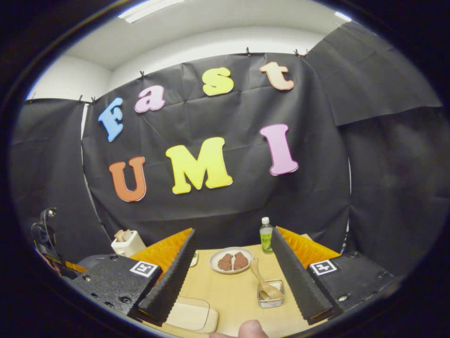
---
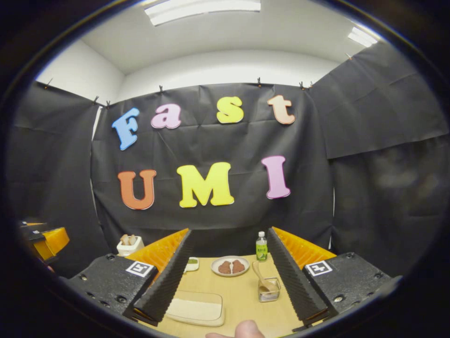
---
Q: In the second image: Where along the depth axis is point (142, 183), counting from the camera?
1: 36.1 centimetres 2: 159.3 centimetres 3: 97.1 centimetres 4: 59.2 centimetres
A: 3: 97.1 centimetres
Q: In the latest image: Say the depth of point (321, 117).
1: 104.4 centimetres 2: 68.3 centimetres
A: 1: 104.4 centimetres
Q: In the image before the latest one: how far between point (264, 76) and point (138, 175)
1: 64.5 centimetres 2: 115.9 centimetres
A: 2: 115.9 centimetres
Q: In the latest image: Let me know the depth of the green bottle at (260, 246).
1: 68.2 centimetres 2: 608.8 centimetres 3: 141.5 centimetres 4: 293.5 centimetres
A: 1: 68.2 centimetres
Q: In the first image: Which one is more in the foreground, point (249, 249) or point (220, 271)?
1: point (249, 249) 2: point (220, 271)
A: 2: point (220, 271)
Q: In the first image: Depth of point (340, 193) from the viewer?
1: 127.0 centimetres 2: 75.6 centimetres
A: 2: 75.6 centimetres
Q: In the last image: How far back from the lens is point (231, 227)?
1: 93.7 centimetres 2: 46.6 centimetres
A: 1: 93.7 centimetres
